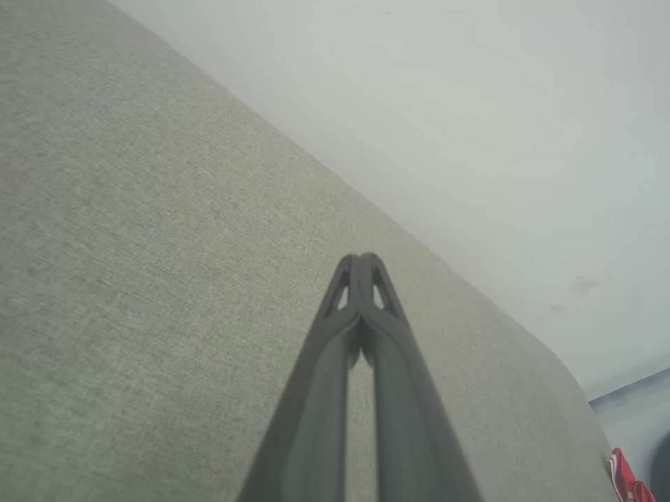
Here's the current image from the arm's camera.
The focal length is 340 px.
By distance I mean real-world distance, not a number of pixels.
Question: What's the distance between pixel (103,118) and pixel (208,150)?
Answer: approx. 0.073 m

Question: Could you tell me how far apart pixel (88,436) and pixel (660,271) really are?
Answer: approx. 1.032 m

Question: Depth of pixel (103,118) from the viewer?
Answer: approx. 0.247 m

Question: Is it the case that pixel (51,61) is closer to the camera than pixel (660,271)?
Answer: yes

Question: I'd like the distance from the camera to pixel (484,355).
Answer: approx. 0.366 m

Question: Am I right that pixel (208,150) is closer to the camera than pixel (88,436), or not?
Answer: no

